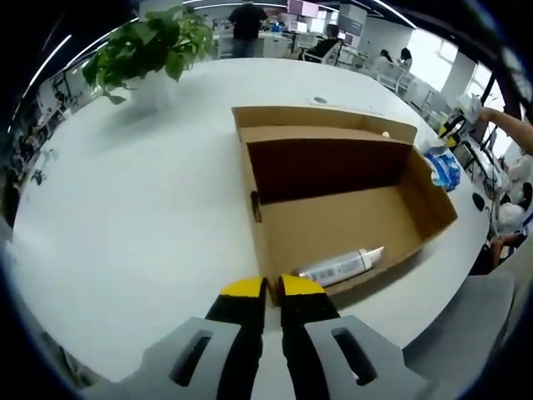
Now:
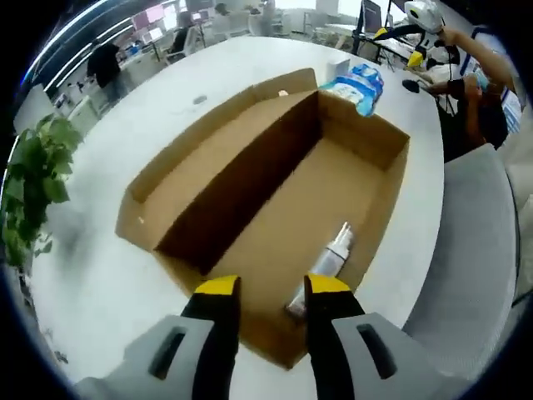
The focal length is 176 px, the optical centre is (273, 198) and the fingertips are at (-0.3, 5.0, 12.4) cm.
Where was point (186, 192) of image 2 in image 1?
[282, 135]
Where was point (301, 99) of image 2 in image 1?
[398, 142]
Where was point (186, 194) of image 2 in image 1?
[282, 136]
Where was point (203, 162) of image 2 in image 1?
[302, 131]
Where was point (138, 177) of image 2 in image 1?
[248, 108]
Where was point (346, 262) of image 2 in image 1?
[366, 273]
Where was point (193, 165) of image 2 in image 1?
[294, 129]
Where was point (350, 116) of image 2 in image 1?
[423, 176]
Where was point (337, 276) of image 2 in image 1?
[353, 279]
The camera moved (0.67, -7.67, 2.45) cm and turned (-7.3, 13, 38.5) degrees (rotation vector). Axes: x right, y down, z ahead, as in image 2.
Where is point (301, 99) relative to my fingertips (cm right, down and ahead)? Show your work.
Match in image 1: (398, 142)
Lens distortion: too large to triangulate
Estimated depth ~ 20.6 cm
Right of the camera ~ 3.8 cm
Down from the camera ~ -13.1 cm
Offset = (right, down, depth) - fingertips = (3.8, -13.1, 20.6) - (-0.3, 5.0, 12.4) = (4.1, -18.1, 8.2) cm
Between the fingers? no
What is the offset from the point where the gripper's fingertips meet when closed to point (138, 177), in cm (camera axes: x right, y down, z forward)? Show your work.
Match in image 1: (248, 108)
Lens distortion: large, but it mostly cancels out here
Corrected for the turn = (248, 108) rotated by (7.3, -13, -38.5) degrees = (135, 125)
Parallax in y = 125 - 177 = -52 px
Pixels from centre = 125 - 198 = -73 px
Depth = (focal length * move down - pixels from centre * move ahead) / parallax = (176 * (-7.67) - (-73) * 2.45) / (-52) = (-1349.92 - (-178.85)) / (-52) = -1171.07 / (-52) = 22.5 cm
Right of the camera ~ -22.0 cm
Down from the camera ~ -3.5 cm
Offset = (right, down, depth) - fingertips = (-22.0, -3.5, 22.5) - (-0.3, 5.0, 12.4) = (-21.7, -8.5, 10.1) cm
Between the fingers? no
